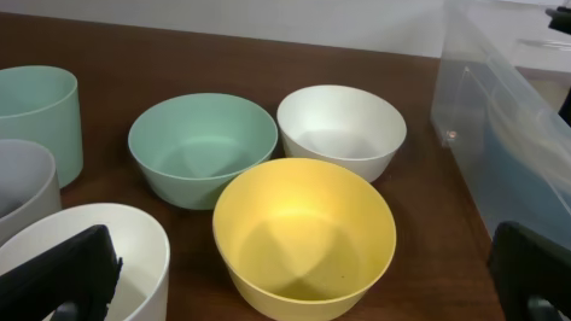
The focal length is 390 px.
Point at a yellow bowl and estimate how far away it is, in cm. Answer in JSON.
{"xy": [302, 217], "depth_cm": 30.7}
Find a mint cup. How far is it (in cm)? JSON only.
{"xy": [15, 104], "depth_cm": 31.2}
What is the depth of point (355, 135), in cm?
40.7
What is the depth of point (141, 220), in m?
0.202
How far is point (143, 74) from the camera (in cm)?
49.1
